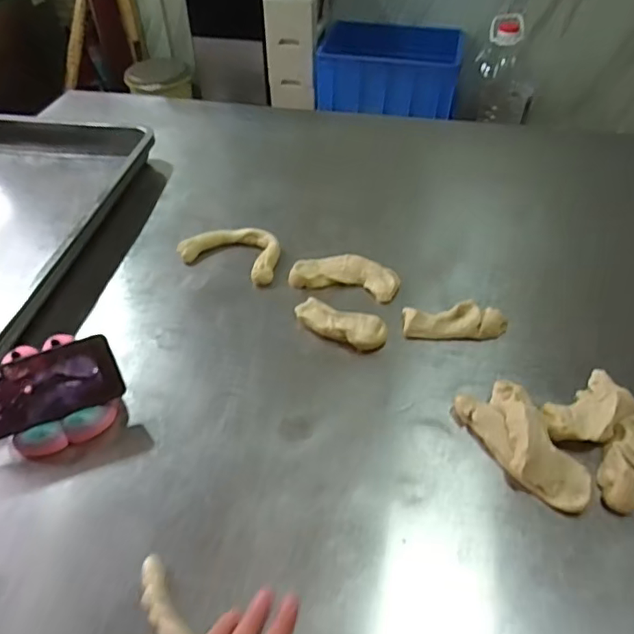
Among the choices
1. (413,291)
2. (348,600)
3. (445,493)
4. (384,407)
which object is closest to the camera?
(348,600)

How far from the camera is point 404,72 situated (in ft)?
5.859

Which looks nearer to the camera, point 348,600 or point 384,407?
point 348,600

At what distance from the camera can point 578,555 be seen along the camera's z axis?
0.491 meters

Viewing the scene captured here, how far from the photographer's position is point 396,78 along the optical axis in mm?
1795

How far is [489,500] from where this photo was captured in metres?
0.525

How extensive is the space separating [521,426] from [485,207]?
0.456 meters

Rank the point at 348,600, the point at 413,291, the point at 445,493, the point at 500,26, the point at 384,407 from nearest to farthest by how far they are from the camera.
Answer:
the point at 348,600
the point at 445,493
the point at 384,407
the point at 413,291
the point at 500,26

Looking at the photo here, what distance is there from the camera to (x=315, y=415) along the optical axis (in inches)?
23.75

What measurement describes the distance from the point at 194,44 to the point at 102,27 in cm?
42.2

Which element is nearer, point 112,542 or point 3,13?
point 112,542

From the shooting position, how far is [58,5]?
225.6cm

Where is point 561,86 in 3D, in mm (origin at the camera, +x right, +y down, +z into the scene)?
(886, -834, 1954)

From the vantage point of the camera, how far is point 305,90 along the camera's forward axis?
1.959m

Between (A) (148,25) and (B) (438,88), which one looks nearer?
(B) (438,88)

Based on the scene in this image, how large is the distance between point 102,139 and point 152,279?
0.460 m

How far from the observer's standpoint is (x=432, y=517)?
515mm

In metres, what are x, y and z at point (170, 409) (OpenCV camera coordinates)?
(-0.166, 0.105, 0.611)

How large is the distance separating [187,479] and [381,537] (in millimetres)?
201

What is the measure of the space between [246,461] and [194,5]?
1876mm

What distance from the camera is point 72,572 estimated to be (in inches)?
19.20

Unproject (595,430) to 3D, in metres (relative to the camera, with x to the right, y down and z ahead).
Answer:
(0.284, 0.116, 0.552)

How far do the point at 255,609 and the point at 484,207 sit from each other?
0.690 metres
